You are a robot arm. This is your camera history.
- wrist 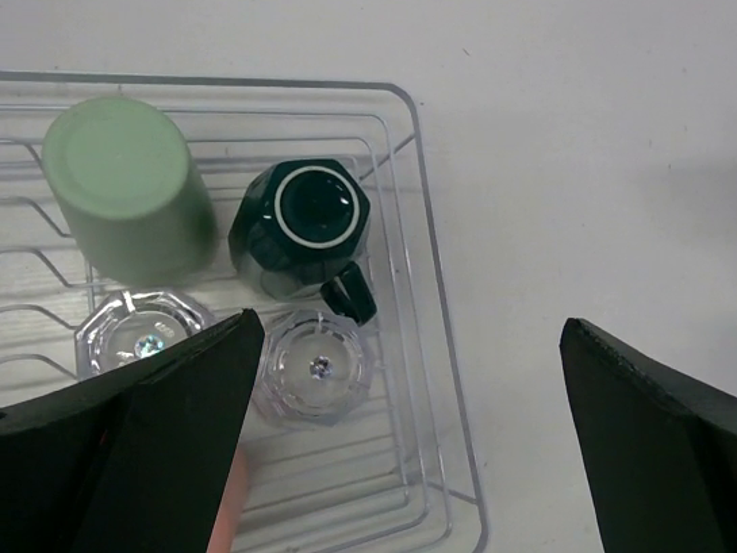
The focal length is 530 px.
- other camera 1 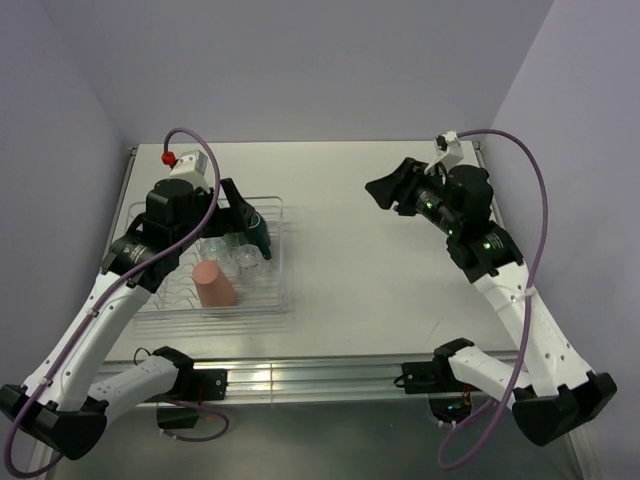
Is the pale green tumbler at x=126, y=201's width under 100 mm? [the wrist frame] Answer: Yes
